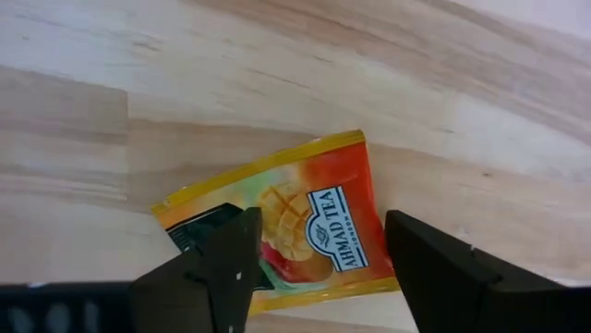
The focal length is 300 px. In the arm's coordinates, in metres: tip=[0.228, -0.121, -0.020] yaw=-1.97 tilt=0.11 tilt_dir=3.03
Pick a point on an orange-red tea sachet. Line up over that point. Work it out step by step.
Orange-red tea sachet: pixel (305, 227)
Going straight down, the gripper lands at: (325, 221)
Offset right in the image ≈ -0.009 m
Offset up in the image ≈ 0.010 m
Image right, in the arm's axes = (cos(yaw), sin(yaw)) = (cos(-1.97), sin(-1.97)) = (-0.389, -0.921)
Image up, in the arm's axes = (-sin(yaw), cos(yaw)) = (0.921, -0.389)
Move = offset right × image right + offset up × image up = -0.009 × (-0.389, -0.921) + 0.010 × (0.921, -0.389) = (0.013, 0.004) m
New position = tip + move = (0.228, -0.121) + (0.013, 0.004) = (0.241, -0.117) m
Length of the move = √(0.013² + 0.004²) = 0.014 m
Already lined up (within 0.02 m)? 0.014 < 0.02, so yes
